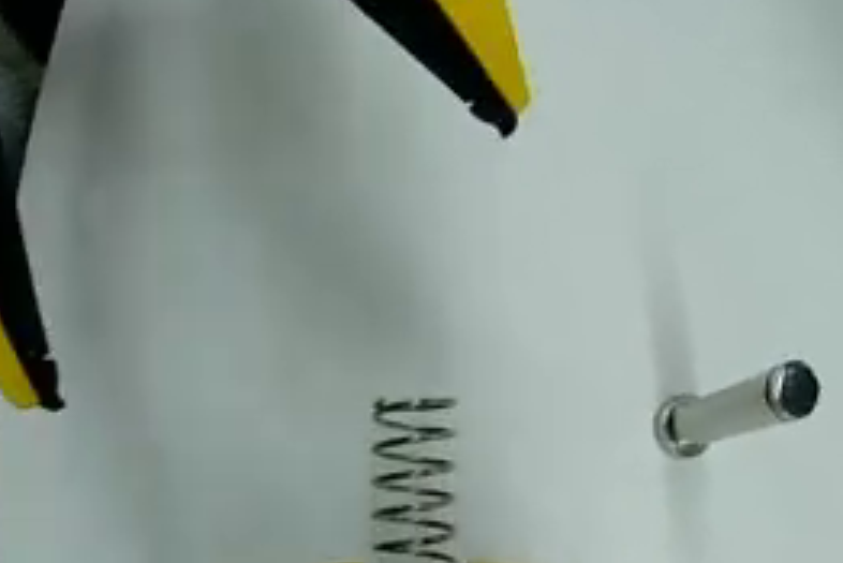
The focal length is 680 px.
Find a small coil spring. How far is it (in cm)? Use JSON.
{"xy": [410, 477], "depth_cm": 16.3}
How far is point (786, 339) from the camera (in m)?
0.174
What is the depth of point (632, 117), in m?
0.197
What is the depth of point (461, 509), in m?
0.160
